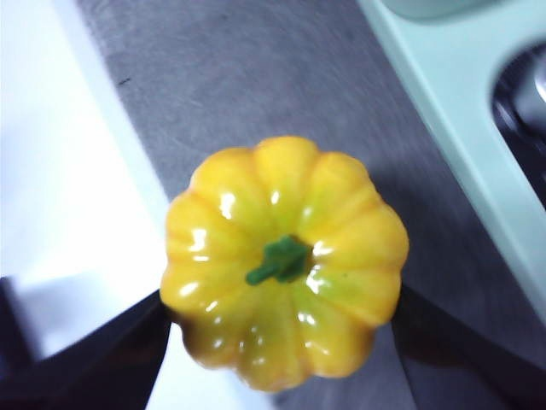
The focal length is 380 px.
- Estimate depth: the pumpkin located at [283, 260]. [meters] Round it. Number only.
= 0.10
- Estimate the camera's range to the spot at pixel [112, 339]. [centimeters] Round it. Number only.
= 9
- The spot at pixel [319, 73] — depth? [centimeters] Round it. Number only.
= 23
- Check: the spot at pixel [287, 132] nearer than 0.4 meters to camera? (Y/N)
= Y
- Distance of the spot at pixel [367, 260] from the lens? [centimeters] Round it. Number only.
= 10
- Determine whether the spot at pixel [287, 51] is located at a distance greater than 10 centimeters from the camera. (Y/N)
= Y
